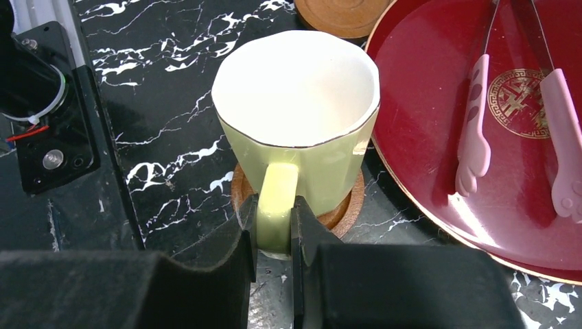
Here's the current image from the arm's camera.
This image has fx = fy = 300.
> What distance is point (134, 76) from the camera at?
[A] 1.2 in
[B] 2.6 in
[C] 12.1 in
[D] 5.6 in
[C]
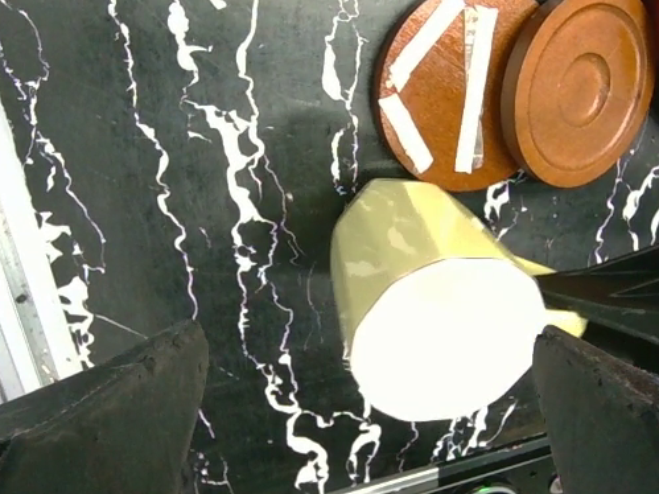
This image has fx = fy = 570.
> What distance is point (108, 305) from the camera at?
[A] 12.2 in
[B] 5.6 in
[A]
